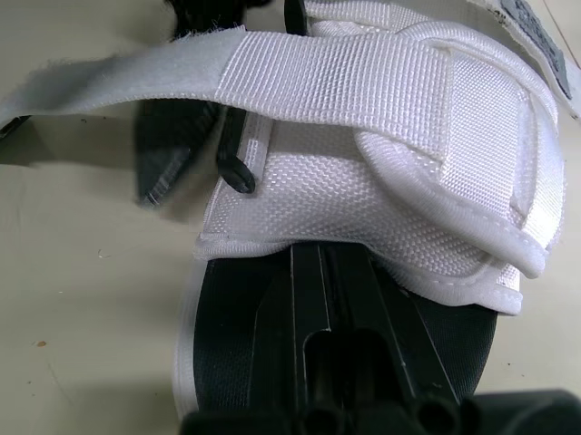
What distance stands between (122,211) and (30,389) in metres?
0.06

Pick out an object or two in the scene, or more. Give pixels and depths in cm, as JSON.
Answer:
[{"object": "sole", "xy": [223, 343], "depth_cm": 9.7}, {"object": "sandal", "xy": [381, 180], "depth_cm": 8.1}]

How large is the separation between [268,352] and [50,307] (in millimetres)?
91

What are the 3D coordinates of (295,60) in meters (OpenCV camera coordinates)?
(0.001, -0.035, 0.078)

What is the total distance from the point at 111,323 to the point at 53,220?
0.04m

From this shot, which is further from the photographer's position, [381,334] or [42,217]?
[42,217]

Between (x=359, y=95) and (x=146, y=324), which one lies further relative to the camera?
(x=146, y=324)

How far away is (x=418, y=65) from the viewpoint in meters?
0.08

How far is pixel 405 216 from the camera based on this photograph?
83 millimetres

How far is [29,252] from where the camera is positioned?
0.397 feet

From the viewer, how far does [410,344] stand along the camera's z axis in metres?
0.06

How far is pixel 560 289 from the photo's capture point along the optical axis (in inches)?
6.54

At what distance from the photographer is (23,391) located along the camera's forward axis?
0.337ft

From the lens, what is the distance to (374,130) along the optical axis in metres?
0.08

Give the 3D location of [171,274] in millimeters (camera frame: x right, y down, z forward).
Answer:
(-44, 20, 128)

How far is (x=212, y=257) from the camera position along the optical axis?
99 mm

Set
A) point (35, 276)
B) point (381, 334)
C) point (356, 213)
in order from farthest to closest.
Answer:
1. point (35, 276)
2. point (356, 213)
3. point (381, 334)

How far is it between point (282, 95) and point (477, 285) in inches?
2.54
